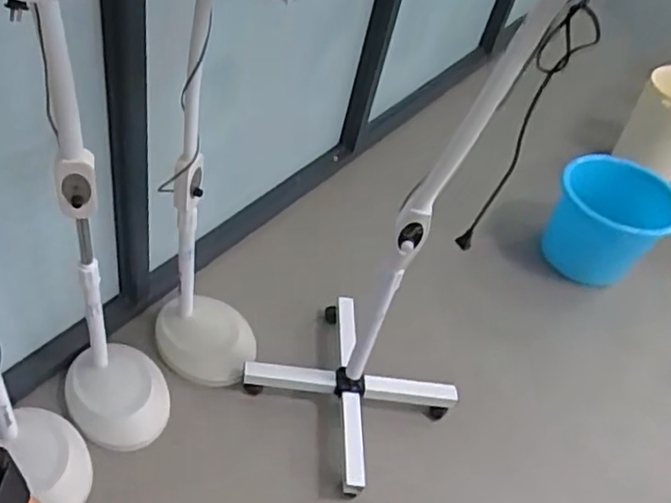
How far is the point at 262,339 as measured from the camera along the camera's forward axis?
1.845m

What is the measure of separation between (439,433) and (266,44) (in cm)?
102.0

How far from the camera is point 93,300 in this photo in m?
1.359

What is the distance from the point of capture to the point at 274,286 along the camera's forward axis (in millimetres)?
1869

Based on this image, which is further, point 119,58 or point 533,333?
point 533,333

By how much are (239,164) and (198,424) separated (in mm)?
652

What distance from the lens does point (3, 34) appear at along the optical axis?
37.60 inches

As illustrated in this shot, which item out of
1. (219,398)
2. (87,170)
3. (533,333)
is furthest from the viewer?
(533,333)

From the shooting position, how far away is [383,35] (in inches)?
77.37

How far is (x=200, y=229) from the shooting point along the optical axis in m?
1.790

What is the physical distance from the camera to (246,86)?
1335 mm

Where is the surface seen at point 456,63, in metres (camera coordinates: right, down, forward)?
(0.403, -0.651, 2.356)

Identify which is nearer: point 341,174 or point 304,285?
point 304,285

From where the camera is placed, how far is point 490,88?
992mm

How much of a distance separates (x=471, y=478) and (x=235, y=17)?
1171mm

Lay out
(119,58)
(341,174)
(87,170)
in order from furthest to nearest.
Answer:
(341,174), (119,58), (87,170)

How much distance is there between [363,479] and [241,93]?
881mm

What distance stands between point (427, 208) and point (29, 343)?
1.036 meters

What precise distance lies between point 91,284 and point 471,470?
0.980 metres

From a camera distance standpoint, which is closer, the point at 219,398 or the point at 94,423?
the point at 94,423

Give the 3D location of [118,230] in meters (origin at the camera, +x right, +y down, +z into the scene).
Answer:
(-0.583, -0.054, 1.694)

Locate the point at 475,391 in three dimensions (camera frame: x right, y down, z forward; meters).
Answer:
(0.327, 0.339, 1.726)

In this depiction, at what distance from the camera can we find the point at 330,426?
159.8 cm
